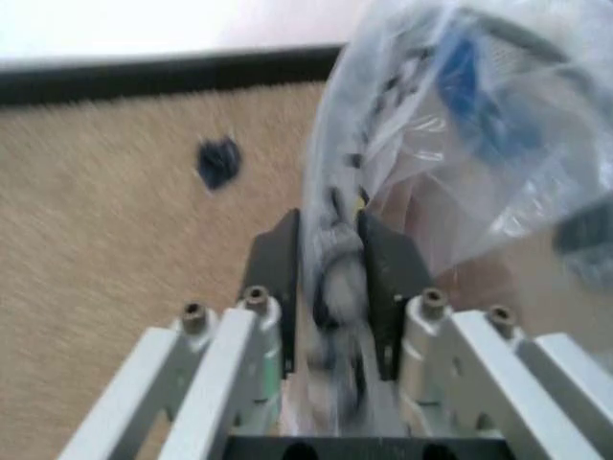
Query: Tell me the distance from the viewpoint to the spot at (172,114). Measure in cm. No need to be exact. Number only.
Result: 41
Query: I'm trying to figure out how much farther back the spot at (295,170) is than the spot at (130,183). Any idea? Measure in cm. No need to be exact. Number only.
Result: 6
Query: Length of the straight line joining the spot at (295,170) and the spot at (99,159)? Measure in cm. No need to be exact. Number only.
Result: 25
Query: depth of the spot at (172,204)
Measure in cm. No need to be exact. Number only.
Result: 38
